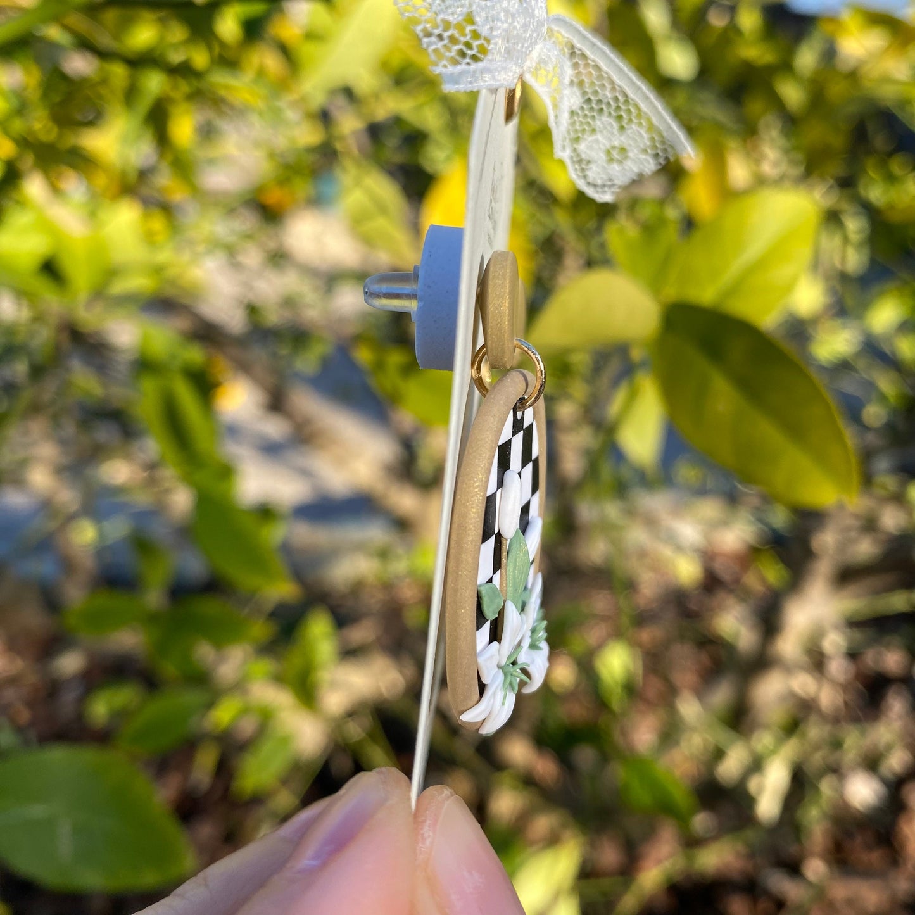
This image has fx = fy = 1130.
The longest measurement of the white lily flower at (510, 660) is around 0.6 in.
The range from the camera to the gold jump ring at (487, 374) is 3.8 in.
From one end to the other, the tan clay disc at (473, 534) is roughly 1.1 in.
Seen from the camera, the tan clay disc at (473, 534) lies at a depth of 3.4 in.
